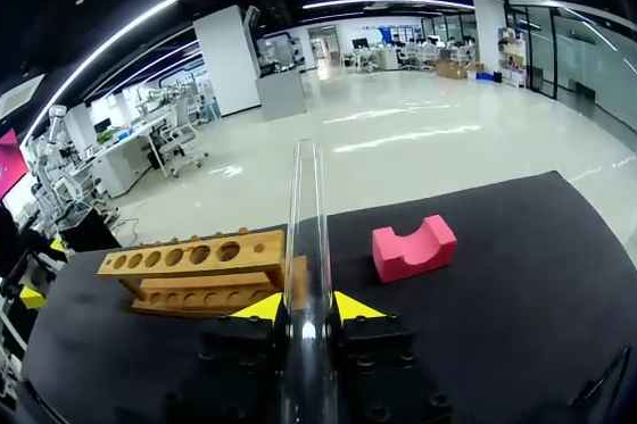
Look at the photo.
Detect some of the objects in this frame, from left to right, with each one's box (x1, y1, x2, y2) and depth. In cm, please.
white desk: [71, 111, 168, 198], 266.9 cm
wooden test tube rack: [98, 231, 284, 317], 25.4 cm
white office chair: [159, 97, 208, 177], 273.2 cm
white desk: [255, 69, 307, 120], 343.2 cm
white office chair: [359, 49, 379, 73], 526.5 cm
pink foam block: [372, 215, 457, 283], 21.4 cm
white desk: [373, 48, 399, 70], 521.5 cm
white office chair: [398, 48, 416, 69], 516.7 cm
white office chair: [406, 44, 422, 70], 499.4 cm
white office chair: [420, 45, 438, 70], 472.5 cm

